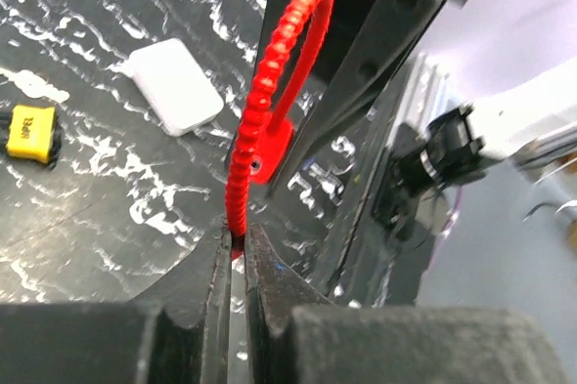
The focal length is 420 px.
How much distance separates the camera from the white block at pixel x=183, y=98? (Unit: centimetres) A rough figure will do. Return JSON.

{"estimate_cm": 48}

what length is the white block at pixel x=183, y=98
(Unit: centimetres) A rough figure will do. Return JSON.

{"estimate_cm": 11}

